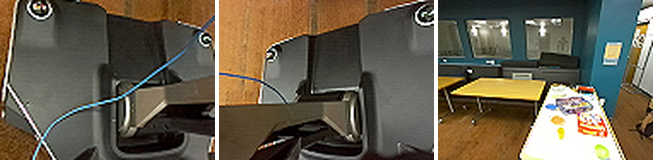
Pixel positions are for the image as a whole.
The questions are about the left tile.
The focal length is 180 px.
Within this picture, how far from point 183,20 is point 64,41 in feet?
2.52

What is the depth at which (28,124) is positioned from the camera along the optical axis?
1.309 ft

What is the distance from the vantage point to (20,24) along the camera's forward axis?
1.377 feet

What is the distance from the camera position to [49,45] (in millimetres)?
427

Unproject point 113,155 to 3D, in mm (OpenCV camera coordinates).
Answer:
(13, 168, 389)

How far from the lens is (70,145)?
37.8 cm

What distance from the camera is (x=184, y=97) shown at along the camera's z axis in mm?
240

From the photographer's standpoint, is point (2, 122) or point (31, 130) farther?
point (2, 122)

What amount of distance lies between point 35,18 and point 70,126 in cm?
26.4

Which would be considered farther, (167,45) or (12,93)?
(167,45)

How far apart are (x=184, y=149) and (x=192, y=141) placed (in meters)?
0.04

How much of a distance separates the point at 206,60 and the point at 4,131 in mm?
743

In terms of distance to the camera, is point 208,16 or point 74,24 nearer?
point 74,24

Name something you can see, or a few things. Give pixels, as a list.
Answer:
- blue cable [107,101]

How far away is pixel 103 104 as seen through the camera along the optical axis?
1.310 ft

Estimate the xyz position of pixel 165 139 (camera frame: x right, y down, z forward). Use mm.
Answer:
(163, 168, 478)

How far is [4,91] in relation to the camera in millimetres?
382

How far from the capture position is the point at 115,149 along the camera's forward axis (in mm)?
376
